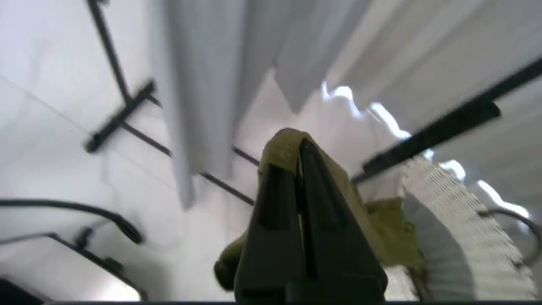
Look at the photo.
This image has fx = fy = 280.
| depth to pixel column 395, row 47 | 102.3 centimeters |
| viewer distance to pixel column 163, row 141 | 98.9 centimeters |
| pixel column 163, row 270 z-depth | 83.7 centimeters |
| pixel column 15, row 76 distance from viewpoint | 93.2 centimeters |
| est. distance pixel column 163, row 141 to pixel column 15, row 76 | 53.7 centimeters |
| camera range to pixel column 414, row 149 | 49.1 centimeters |
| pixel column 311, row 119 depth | 121.6 centimeters |
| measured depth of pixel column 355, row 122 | 128.6 centimeters |
